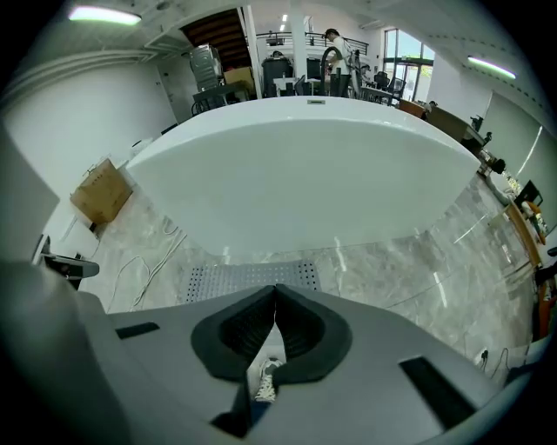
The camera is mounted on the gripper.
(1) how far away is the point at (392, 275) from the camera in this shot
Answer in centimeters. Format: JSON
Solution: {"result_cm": 50.5}
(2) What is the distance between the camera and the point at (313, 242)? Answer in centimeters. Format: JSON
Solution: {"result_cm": 58.3}
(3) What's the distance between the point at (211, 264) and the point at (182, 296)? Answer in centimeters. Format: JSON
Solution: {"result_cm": 23.6}
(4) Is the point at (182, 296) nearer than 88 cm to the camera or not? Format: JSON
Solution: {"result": true}
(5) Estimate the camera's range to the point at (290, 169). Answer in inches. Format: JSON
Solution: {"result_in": 10.9}
